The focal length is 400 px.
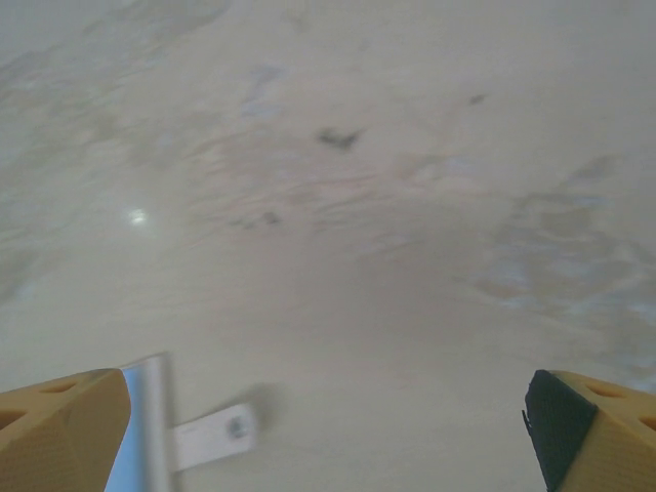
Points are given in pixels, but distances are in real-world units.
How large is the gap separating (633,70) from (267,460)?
333mm

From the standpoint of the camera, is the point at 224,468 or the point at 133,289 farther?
the point at 133,289

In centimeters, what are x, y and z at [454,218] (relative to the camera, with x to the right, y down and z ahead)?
(7.9, -1.5, 24.6)

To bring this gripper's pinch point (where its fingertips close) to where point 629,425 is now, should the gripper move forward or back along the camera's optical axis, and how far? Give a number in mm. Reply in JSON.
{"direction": "back", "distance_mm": 27}

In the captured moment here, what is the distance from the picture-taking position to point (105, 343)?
0.25 m

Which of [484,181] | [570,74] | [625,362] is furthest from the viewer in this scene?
[570,74]

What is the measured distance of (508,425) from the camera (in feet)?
0.64

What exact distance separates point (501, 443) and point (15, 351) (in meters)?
0.30

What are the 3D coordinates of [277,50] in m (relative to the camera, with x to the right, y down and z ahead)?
(-0.040, -0.160, 0.335)

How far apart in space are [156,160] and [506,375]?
27.8 centimetres

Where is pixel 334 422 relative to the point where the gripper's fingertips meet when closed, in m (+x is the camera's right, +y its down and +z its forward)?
(0.004, 0.060, 0.117)

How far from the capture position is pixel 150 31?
0.38 metres

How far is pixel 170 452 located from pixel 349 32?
325 millimetres

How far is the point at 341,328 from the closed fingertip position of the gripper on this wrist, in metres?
0.14

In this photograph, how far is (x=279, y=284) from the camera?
0.25 m

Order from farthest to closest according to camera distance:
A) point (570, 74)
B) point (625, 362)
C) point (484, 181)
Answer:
point (570, 74) > point (484, 181) > point (625, 362)

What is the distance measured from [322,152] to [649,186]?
0.20m

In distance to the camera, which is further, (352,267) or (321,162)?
(321,162)

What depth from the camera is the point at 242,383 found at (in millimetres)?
227

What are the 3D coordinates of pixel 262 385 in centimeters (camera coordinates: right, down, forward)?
(-3.5, 8.0, 22.5)

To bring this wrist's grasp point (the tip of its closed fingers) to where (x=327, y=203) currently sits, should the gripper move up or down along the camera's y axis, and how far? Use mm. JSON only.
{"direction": "up", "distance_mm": 60}

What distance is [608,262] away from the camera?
0.22 metres

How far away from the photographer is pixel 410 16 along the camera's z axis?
0.32 meters

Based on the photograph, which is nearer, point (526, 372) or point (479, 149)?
point (526, 372)

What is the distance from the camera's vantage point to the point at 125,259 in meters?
0.28

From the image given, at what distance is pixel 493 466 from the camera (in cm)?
19.0

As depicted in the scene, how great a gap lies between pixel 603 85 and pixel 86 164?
38.1cm
